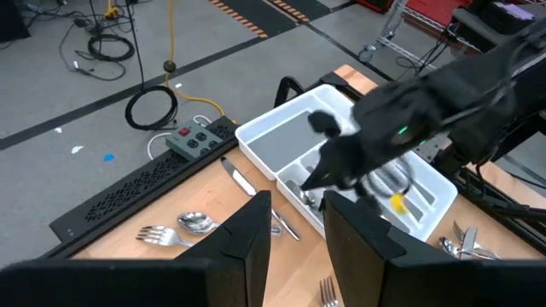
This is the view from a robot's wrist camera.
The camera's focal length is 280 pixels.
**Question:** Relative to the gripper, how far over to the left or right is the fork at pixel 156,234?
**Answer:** left by 20.4 cm

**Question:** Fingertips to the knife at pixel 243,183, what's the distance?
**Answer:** 43.1 cm

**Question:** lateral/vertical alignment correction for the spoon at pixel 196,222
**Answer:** left by 14.3 cm, down by 20.6 cm

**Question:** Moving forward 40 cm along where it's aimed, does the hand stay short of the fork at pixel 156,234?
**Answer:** no

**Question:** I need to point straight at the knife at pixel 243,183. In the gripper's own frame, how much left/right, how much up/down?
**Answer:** left by 7.3 cm, down by 17.6 cm

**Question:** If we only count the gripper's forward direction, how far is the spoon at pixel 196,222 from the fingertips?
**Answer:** 30.0 cm

